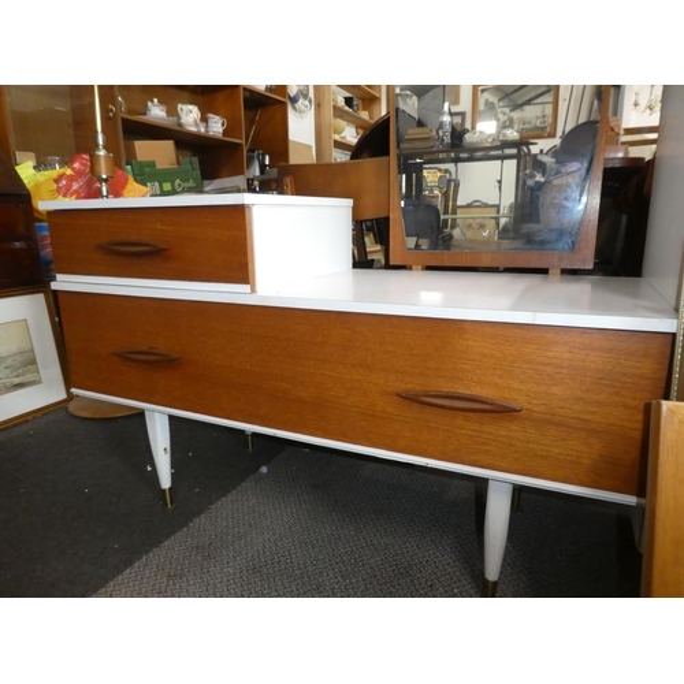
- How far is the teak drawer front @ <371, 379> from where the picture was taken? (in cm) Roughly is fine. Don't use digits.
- one hundred nineteen centimetres
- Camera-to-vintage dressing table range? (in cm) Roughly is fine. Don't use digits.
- one hundred nineteen centimetres
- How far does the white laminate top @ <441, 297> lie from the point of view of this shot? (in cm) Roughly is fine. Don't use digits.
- one hundred twenty centimetres
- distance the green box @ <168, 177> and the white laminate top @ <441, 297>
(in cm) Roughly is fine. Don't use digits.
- one hundred eighty-seven centimetres
